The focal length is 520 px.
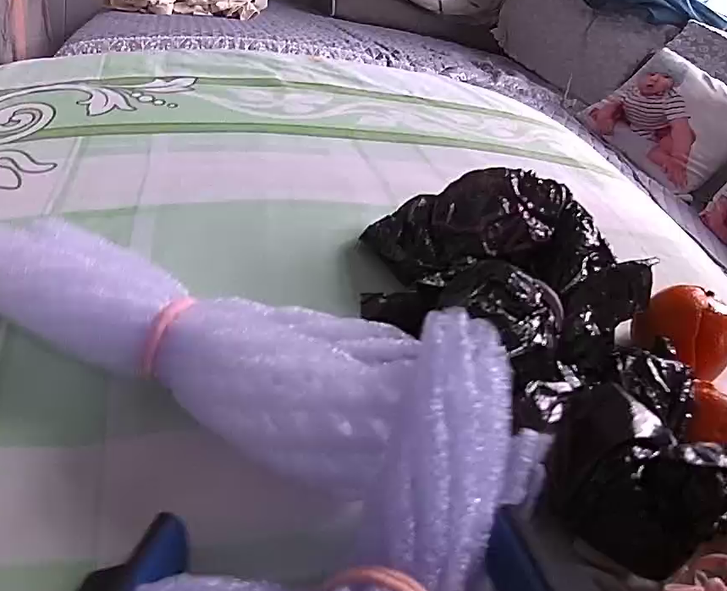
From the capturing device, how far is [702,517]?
104mm

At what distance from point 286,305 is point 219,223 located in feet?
0.19

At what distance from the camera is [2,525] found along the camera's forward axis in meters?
0.10

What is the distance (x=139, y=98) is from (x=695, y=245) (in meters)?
0.43

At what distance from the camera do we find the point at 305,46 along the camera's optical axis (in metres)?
1.16

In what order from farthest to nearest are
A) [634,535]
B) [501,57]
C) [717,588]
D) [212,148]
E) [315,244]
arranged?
[501,57] > [212,148] > [315,244] > [634,535] > [717,588]

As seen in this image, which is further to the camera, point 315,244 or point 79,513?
point 315,244

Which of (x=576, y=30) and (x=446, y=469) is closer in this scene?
(x=446, y=469)

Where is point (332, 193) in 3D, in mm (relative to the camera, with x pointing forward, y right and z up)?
(267, -16, 53)

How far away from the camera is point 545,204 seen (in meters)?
0.22

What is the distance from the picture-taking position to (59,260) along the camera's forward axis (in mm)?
132

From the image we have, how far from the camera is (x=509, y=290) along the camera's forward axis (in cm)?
16.7

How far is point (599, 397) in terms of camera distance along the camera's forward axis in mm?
142

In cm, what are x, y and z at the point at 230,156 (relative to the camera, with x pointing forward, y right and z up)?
(27.9, -7.3, 8.0)

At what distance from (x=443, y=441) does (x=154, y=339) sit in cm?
7.6

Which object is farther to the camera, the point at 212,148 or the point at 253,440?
the point at 212,148

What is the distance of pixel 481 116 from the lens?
0.44 m

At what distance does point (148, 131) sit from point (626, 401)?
0.937 ft

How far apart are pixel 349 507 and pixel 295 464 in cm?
3.3

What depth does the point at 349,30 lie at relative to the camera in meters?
1.50

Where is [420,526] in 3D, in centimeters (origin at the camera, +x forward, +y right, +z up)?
(9.0, 1.1, -4.3)

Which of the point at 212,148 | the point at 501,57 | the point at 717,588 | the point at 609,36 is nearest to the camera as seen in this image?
the point at 717,588
